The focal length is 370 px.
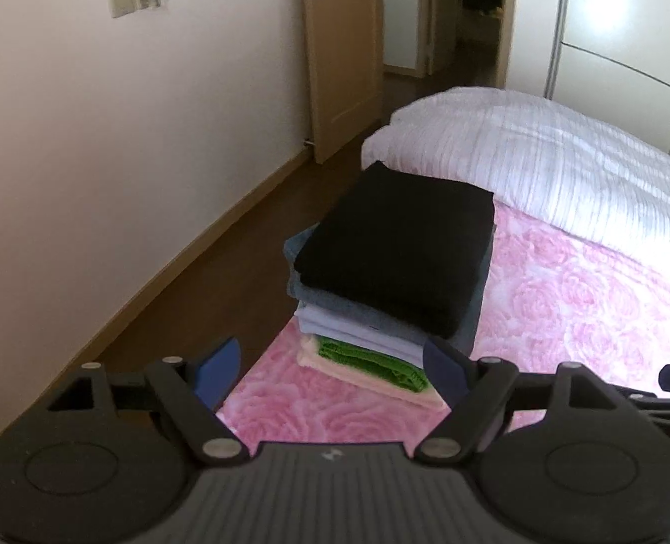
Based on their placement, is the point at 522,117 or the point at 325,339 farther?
the point at 522,117

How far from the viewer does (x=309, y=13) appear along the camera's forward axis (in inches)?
55.49

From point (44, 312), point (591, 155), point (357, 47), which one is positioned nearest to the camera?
point (591, 155)

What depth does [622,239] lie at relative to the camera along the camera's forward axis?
65.0cm

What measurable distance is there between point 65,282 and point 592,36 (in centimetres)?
260.5

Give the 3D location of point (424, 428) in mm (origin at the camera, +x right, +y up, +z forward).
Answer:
(120, -212, 465)

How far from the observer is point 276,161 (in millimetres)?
1813

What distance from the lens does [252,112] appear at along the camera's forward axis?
152.5 cm

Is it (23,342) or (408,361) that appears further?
(23,342)

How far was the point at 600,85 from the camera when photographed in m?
1.451

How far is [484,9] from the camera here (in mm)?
2880

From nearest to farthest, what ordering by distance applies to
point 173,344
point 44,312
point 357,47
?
point 44,312
point 173,344
point 357,47

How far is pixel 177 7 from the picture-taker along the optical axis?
963mm

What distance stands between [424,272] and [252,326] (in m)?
1.008

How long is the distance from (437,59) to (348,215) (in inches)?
123.48

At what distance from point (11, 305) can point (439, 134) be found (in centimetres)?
137.6

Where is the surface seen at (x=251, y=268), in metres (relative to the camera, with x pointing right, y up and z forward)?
(-0.343, 0.015, 1.521)

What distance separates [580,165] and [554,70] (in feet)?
4.236

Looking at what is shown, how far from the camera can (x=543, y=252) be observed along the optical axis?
2.389 feet

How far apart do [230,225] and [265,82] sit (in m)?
0.684

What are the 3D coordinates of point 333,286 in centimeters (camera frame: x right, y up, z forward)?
(-0.2, -1.7, 43.9)

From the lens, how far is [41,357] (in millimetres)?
1016
